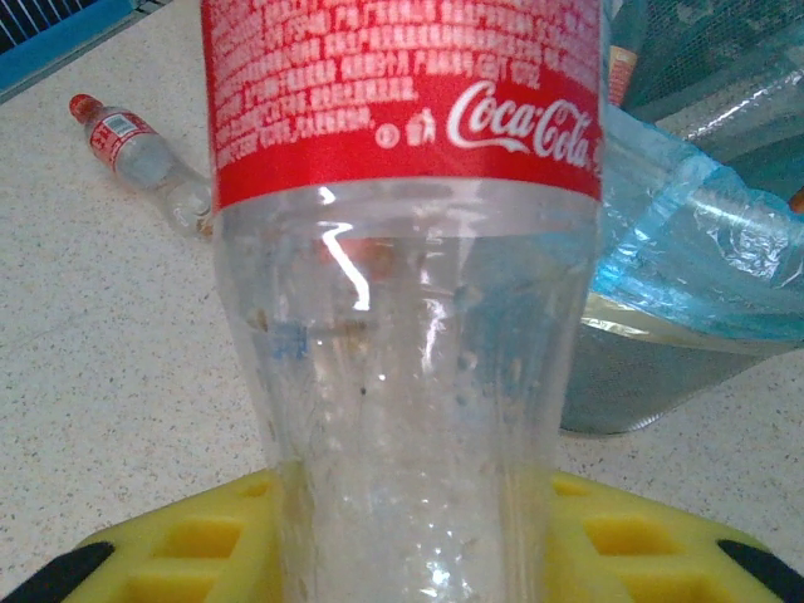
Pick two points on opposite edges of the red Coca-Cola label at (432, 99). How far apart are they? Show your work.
Physical span ≈ 5.6 cm
Endpoints: (209, 104), (597, 97)
Span in pixels = √((597 - 209)² + (104 - 97)²) = 388 px
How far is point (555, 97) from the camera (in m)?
0.063
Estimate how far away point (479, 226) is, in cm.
6.1
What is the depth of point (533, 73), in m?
0.060
